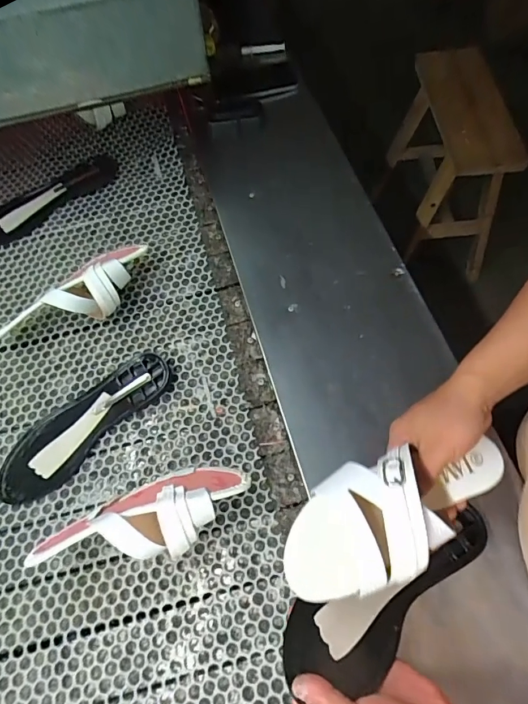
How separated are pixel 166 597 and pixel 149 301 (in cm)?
39.9

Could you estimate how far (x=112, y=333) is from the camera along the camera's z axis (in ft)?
2.048

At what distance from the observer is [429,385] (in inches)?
21.00

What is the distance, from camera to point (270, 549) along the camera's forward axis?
0.488 metres

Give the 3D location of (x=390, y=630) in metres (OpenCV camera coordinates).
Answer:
(0.113, 0.251, 0.379)

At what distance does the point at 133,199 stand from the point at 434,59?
0.922 m

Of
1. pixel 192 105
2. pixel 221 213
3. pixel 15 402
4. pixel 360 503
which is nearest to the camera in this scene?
pixel 360 503

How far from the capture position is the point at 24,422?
572mm

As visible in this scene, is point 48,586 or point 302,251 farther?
point 302,251

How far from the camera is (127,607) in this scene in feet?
1.545

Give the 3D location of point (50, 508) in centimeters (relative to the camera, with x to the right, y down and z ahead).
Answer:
(-26.5, 19.3, 51.9)

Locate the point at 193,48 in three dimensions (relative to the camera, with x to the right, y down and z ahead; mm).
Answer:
(-98, -420, 580)

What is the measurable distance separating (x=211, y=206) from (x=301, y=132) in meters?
0.195

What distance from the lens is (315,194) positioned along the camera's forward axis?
66.1 cm

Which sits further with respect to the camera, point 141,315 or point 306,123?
point 306,123

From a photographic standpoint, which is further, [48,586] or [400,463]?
[48,586]

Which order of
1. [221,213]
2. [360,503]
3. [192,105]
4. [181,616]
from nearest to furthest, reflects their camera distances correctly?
[360,503]
[181,616]
[221,213]
[192,105]

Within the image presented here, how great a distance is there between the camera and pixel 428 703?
0.326m

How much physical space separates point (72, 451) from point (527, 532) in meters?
0.519

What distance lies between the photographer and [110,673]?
443mm

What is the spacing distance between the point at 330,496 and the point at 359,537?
0.130 feet

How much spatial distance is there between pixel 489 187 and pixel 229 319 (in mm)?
944

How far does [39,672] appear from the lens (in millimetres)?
448
